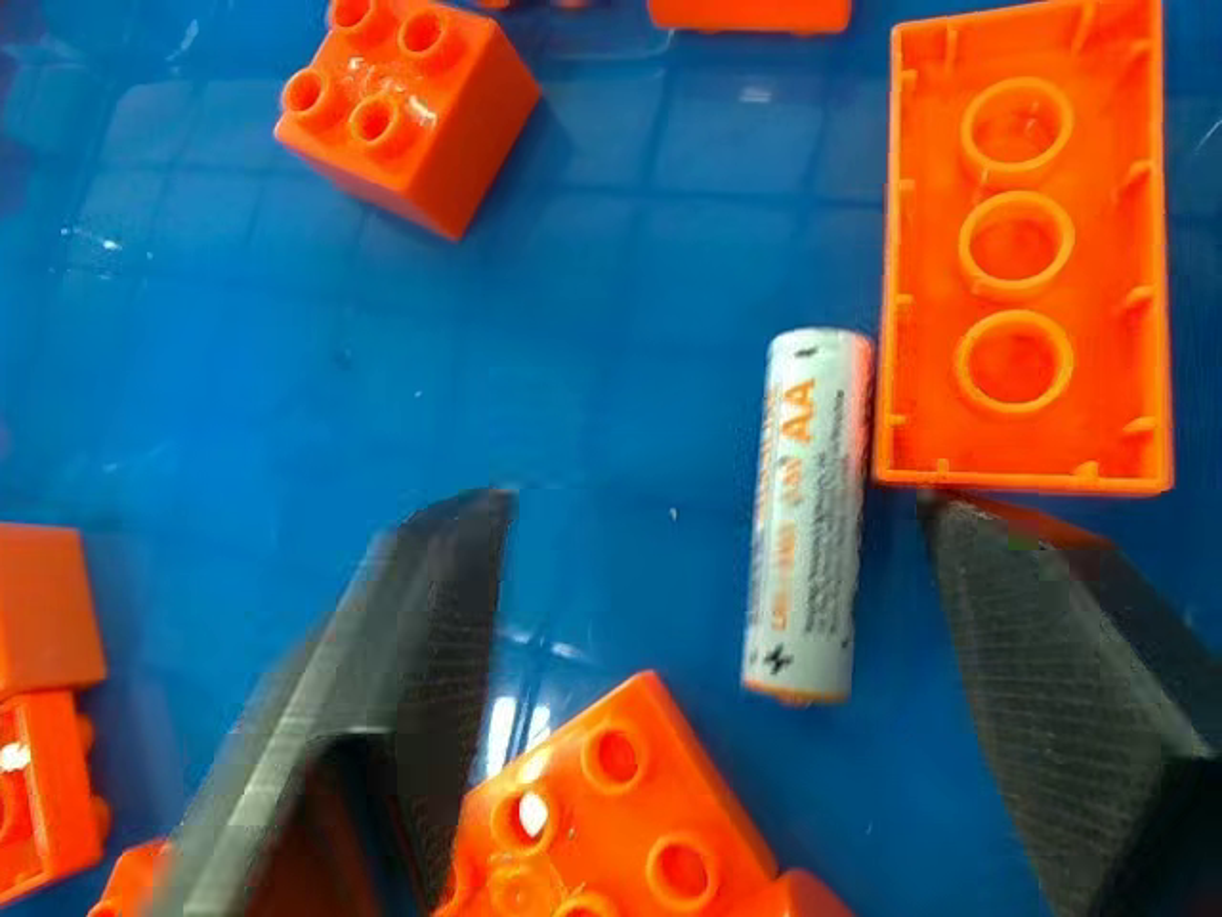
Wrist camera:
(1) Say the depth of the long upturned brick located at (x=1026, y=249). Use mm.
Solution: 93 mm
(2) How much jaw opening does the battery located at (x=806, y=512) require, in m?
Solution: 0.014 m
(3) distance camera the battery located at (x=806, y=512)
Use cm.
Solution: 9.9 cm
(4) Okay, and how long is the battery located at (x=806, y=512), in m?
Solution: 0.050 m
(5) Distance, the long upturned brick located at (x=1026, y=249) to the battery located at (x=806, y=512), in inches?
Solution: 1.7 in
